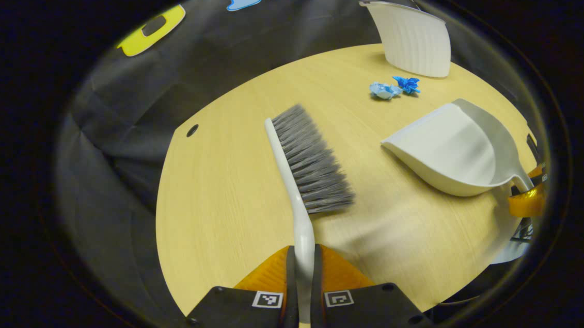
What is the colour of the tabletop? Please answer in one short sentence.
The tabletop is a light yellowish-brown.
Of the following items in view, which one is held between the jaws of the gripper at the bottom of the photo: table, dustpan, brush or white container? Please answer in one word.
Brush
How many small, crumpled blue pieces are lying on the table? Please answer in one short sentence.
There are two small, crumpled blue pieces on the table.
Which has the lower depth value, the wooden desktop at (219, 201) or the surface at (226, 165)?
The wooden desktop at (219, 201).
